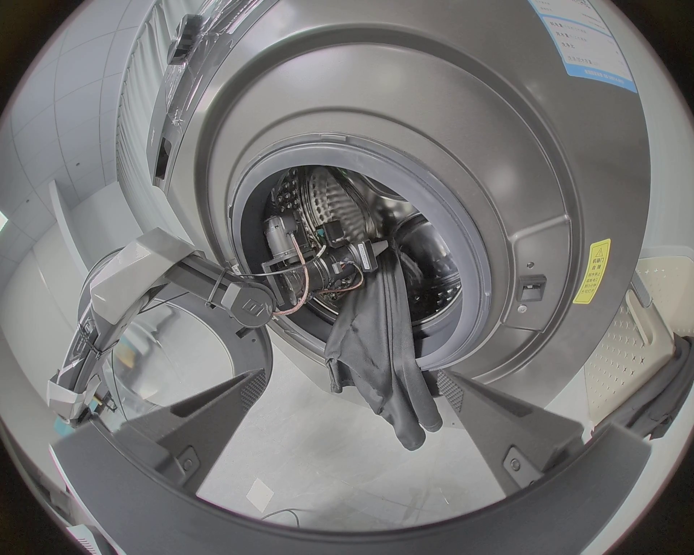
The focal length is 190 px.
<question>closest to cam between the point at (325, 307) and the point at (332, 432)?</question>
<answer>the point at (325, 307)</answer>
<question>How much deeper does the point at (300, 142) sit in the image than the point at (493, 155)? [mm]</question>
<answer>42 millimeters</answer>
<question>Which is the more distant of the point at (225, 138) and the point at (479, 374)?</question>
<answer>the point at (479, 374)</answer>
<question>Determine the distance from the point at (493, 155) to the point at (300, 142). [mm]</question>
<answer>125 millimeters</answer>
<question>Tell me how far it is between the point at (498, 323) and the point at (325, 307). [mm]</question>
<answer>296 millimeters</answer>
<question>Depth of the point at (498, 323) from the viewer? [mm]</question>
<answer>137 millimeters</answer>
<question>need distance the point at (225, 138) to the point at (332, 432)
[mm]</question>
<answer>703 millimeters</answer>
